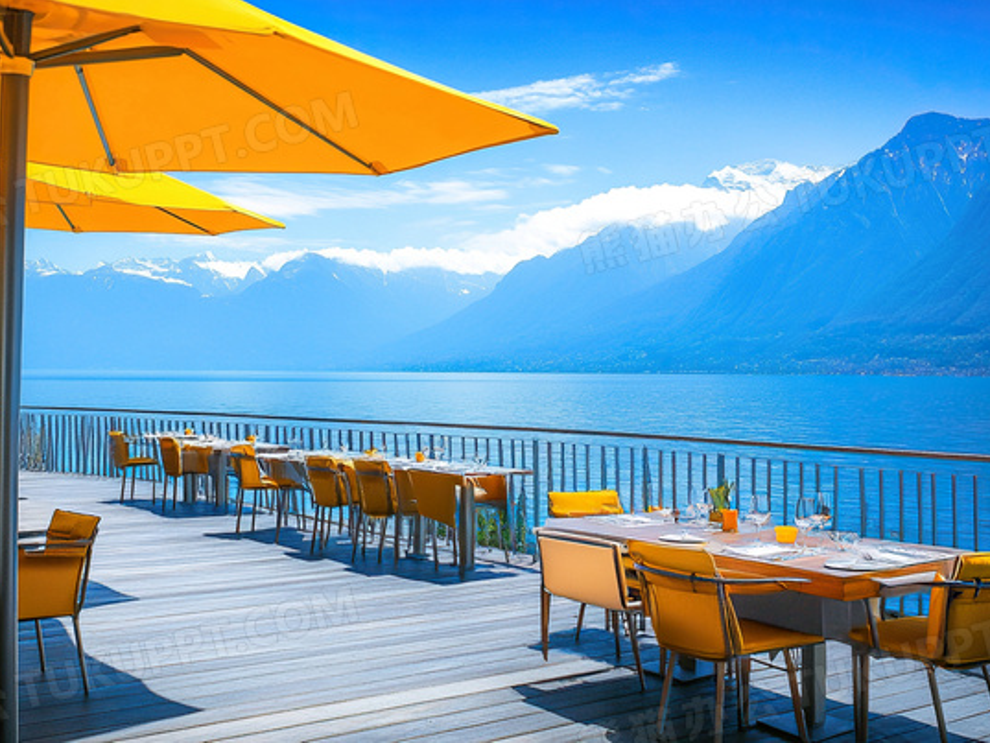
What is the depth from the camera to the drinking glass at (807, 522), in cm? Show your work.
Edges: (807, 495), (803, 545)
Physical size across the line of sight ≈ 25.0 cm
Size in pixels = √((807 − 803)² + (545 − 495)²) = 50 px
Focal length ≈ 1070 px
Distance from the camera = focal length × physical size / size in pixels = 1070 × 25.0 / 50 = 535.0 cm
